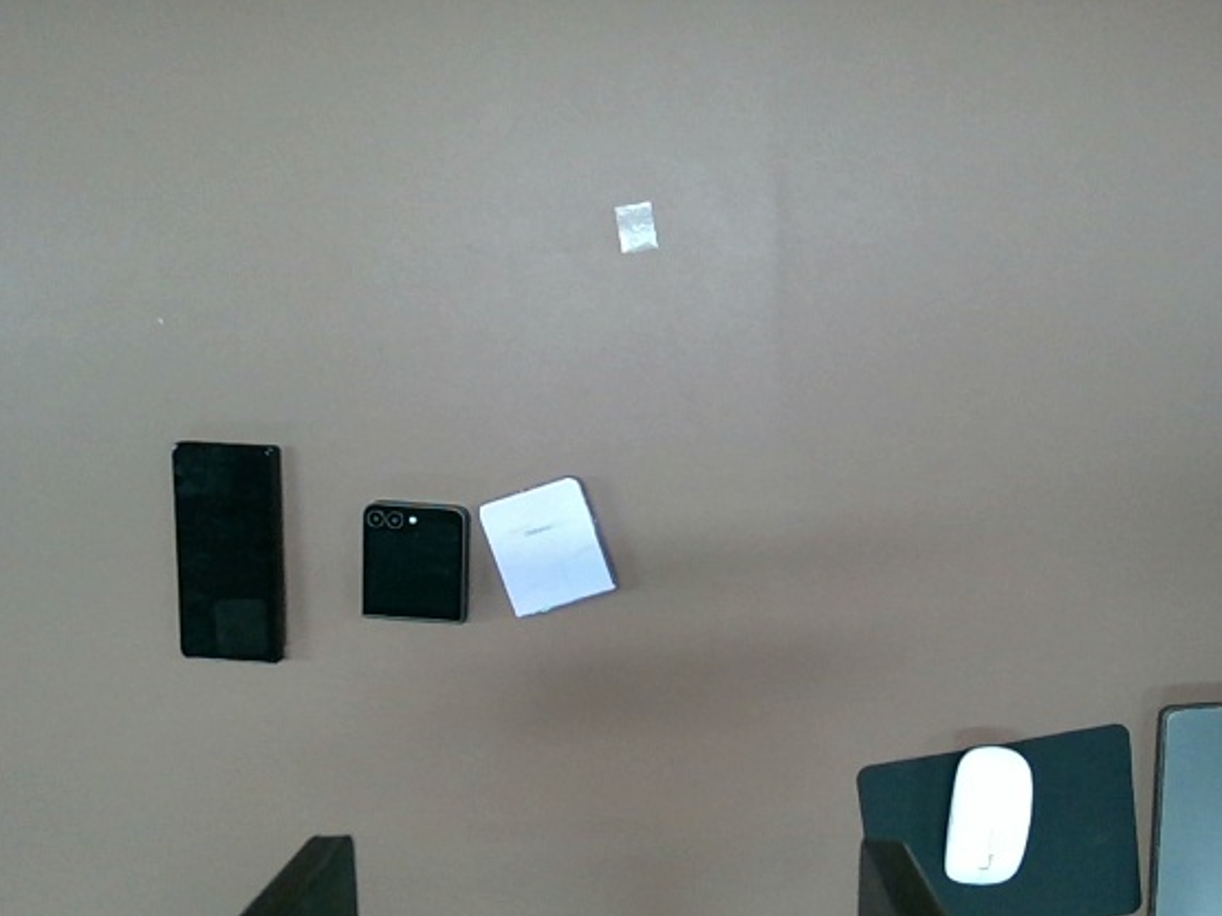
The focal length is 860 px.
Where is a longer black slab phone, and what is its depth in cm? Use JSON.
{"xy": [227, 483], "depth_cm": 58.5}
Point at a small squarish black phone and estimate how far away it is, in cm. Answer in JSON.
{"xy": [415, 542], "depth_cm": 59.1}
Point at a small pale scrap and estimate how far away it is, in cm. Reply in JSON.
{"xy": [635, 219], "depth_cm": 56.0}
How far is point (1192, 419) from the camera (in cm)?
58.7
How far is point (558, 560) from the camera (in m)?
0.588
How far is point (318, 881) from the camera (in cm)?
13.4
